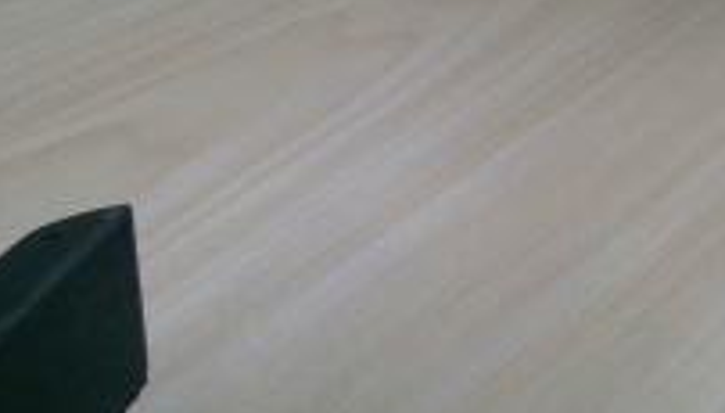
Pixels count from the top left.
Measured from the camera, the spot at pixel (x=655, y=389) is 0.169m away.
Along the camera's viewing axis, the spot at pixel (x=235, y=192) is 0.194m out.
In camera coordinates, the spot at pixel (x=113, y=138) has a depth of 0.202m.
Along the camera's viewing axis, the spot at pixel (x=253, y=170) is 0.199m out.
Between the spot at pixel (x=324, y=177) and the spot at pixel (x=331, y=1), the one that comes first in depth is the spot at pixel (x=324, y=177).
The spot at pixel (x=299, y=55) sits 0.229m from the camera.
